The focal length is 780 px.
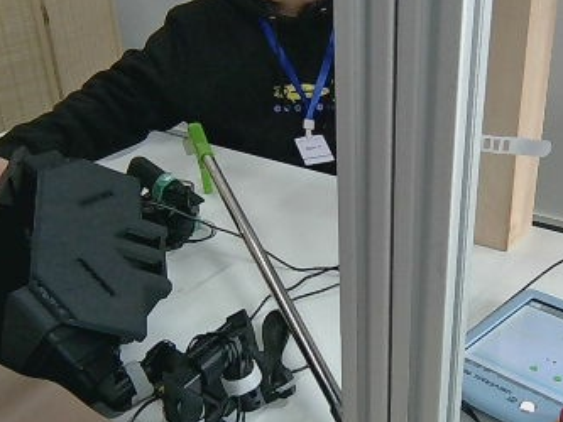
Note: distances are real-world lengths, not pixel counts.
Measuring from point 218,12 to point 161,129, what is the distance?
9.86 inches

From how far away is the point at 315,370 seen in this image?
0.809 meters

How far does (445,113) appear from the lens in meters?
0.326

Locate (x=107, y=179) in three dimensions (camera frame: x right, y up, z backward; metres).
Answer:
(-0.202, 0.036, -0.950)

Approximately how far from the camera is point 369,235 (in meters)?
0.377

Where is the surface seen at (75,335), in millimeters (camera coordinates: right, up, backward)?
(-201, -123, -788)

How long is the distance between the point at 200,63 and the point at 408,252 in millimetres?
1153

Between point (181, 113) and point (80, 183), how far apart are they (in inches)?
23.98

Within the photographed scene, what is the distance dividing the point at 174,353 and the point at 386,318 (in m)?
0.482

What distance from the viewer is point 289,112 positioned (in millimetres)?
1449

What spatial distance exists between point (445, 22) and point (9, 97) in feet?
6.927

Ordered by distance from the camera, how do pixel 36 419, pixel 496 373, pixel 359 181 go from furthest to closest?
pixel 496 373 > pixel 36 419 > pixel 359 181

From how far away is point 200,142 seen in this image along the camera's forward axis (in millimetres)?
1214

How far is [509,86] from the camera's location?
37.80 inches

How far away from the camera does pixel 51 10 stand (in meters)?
2.307

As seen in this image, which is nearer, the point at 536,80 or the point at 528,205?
the point at 536,80

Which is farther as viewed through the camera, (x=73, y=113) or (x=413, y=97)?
(x=73, y=113)

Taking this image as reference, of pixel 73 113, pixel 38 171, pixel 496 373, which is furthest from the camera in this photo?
pixel 73 113

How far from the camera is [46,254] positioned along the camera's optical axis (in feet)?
2.696

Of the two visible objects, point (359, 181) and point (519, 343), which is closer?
point (359, 181)

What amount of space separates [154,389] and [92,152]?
70.2 centimetres

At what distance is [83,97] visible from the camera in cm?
146.9

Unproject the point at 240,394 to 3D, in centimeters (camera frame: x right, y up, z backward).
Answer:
(-3.8, -17.2, -73.4)
